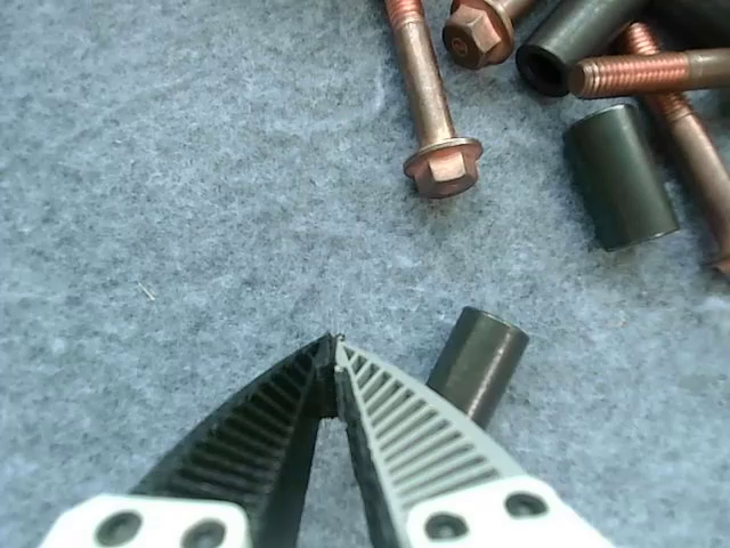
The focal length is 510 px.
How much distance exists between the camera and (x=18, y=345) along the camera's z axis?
13.3cm

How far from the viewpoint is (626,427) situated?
0.13 m

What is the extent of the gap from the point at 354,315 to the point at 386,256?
0.02m

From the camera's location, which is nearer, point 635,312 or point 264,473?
point 264,473

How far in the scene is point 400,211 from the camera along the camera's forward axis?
13.5 cm

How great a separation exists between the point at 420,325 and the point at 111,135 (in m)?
0.10

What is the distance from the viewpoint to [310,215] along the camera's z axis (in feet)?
0.44

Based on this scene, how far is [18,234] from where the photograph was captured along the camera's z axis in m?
0.14

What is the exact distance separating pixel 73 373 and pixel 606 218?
0.457 ft

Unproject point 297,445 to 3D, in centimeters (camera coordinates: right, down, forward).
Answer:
(-1.3, 3.2, 9.5)

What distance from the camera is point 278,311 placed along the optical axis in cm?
13.3

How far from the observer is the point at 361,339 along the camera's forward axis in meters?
0.13

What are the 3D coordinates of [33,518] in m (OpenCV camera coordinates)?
(-0.084, 0.062, 0.130)

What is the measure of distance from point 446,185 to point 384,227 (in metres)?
0.02

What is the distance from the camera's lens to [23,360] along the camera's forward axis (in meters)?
0.13

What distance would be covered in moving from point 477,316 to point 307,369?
0.134 ft

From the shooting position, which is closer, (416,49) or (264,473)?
(264,473)

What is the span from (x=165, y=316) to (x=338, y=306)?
0.146 feet

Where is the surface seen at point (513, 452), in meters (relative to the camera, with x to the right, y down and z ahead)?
(0.037, 0.045, 0.130)

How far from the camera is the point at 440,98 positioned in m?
0.13

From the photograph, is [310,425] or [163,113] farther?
[163,113]
